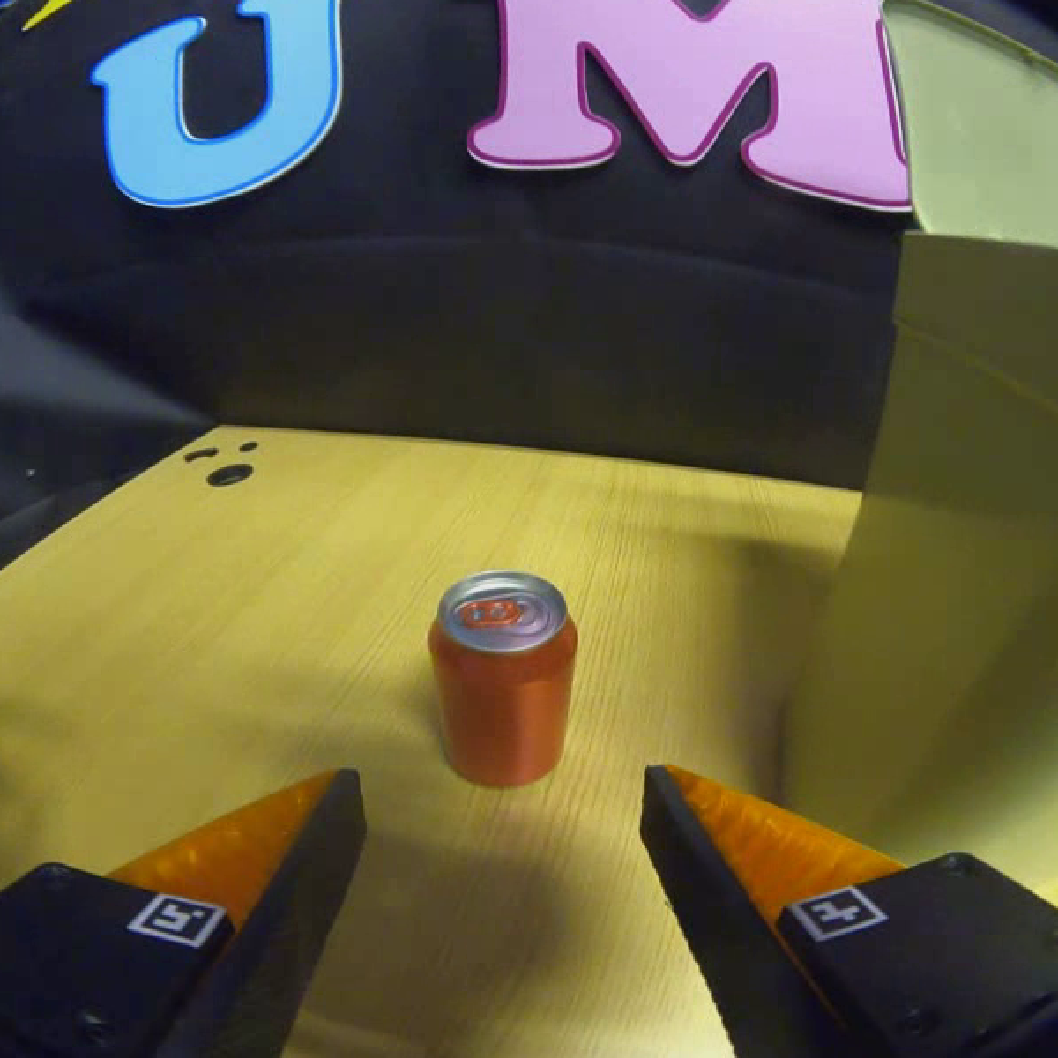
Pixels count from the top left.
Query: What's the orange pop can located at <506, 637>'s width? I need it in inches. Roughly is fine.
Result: about 2 in
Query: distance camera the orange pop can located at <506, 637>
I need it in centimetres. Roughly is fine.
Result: about 22 cm
